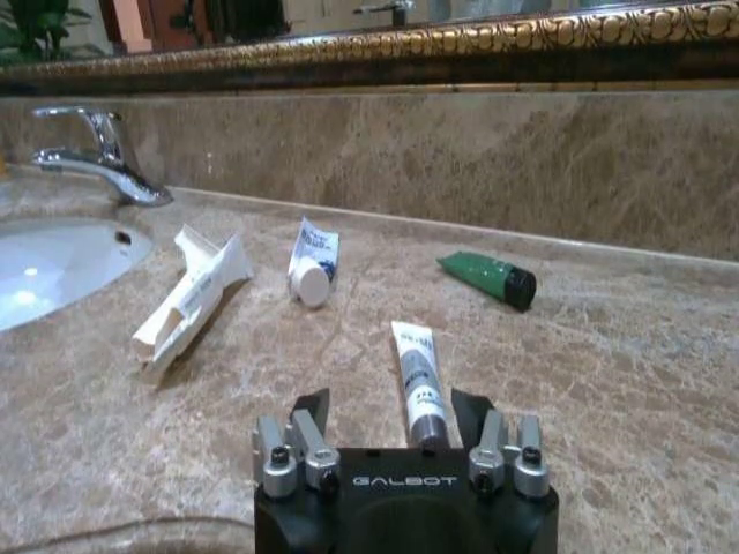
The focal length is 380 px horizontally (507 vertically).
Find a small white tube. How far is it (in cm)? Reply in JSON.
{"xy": [418, 381], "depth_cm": 23.6}
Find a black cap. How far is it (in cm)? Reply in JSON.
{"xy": [521, 290], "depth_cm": 32.5}
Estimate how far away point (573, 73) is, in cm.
38.7
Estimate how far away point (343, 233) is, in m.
0.488
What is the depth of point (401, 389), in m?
0.262
